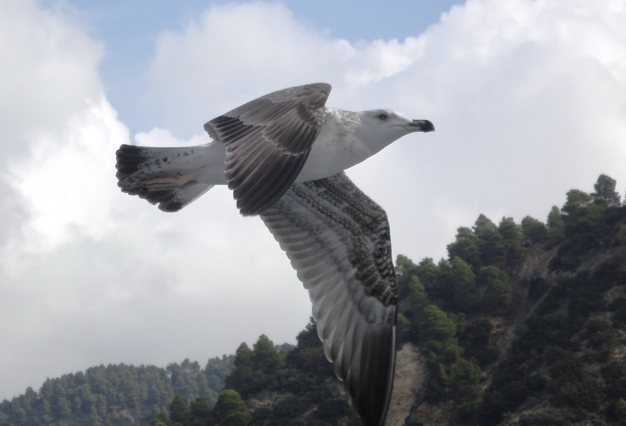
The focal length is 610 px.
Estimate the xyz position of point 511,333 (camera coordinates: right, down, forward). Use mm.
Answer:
(17177, 10482, 53031)

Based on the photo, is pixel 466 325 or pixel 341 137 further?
pixel 466 325

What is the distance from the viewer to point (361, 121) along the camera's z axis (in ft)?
20.4

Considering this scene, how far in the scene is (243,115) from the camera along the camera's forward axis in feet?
16.7

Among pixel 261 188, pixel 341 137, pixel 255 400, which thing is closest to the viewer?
pixel 261 188

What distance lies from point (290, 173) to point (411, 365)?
50.9 metres

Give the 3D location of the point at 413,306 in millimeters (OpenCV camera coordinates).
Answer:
(9574, 8852, 58188)

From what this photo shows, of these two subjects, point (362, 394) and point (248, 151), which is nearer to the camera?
point (248, 151)

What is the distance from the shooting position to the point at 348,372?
6.42m

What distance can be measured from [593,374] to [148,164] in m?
42.8

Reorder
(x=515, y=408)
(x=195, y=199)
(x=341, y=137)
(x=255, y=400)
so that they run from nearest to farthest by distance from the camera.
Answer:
(x=341, y=137)
(x=195, y=199)
(x=515, y=408)
(x=255, y=400)

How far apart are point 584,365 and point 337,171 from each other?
42.5 meters

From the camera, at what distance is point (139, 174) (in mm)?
6305

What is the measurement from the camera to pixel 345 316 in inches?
267

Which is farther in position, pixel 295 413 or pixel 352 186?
pixel 295 413

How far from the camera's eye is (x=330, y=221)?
7.20 m

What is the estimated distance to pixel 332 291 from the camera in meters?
6.92

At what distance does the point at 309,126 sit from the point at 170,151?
6.48ft

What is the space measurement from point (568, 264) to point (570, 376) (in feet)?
51.2

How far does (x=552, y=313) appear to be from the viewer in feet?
162

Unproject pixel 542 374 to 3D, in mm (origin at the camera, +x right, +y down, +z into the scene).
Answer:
(16522, 11658, 44062)

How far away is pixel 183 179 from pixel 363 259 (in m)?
2.25

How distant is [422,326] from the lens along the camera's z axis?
5416 cm
